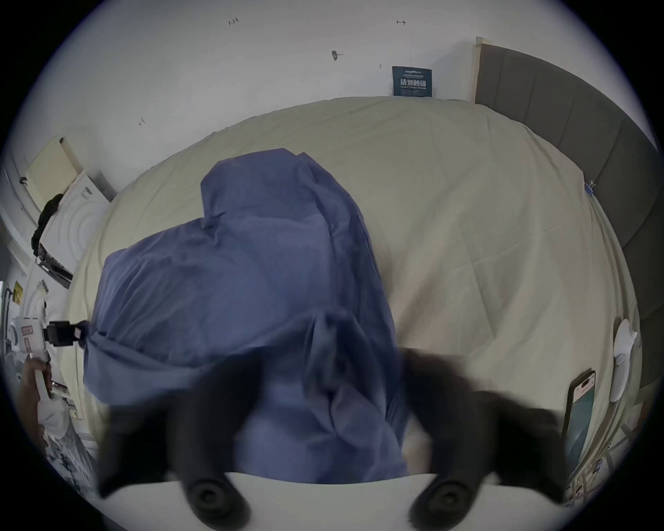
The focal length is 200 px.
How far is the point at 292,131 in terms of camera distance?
391 millimetres

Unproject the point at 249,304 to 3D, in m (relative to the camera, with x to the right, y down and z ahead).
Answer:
(-0.080, 0.038, 0.177)

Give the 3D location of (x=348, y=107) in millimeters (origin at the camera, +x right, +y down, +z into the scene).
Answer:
(48, -459, 448)

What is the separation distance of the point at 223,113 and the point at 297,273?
91.9cm

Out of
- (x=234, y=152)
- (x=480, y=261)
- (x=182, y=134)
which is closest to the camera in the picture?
(x=480, y=261)

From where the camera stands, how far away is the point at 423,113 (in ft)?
1.214

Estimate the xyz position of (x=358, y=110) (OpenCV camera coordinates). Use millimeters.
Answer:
(72, -417, 418)

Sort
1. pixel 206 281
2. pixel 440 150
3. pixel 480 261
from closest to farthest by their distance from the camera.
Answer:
pixel 480 261 → pixel 206 281 → pixel 440 150

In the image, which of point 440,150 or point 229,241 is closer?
point 229,241

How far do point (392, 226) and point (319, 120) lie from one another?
392 millimetres

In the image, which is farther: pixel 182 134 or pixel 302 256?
pixel 182 134

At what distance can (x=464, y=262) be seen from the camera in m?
0.169

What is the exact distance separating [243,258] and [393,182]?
8.20 inches

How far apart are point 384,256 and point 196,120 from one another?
1.030m

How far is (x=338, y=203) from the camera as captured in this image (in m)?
0.199

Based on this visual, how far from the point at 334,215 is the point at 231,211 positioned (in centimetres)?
12.1

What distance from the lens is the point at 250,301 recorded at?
0.585ft

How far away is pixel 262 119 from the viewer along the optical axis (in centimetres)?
52.6

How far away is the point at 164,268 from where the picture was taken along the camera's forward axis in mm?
223

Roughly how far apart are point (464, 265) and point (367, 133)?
30.9 centimetres

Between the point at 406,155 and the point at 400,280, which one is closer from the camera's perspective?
the point at 400,280

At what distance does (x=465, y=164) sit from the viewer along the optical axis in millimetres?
240

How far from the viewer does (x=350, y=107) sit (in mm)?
450
